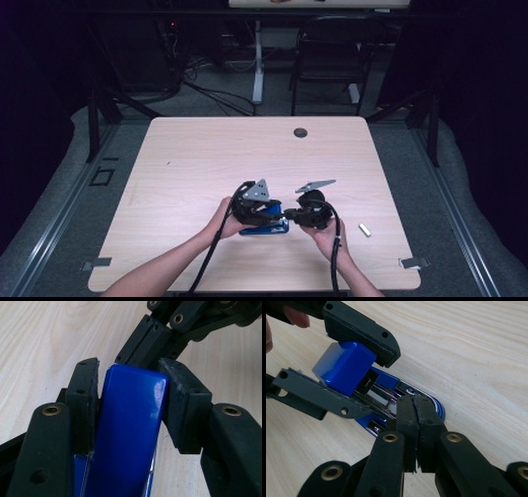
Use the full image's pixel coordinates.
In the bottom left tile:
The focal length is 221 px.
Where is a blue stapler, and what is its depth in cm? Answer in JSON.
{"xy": [127, 427], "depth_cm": 8.0}
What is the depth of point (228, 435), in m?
0.060
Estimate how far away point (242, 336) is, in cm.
22.8
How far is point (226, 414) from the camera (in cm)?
6.9
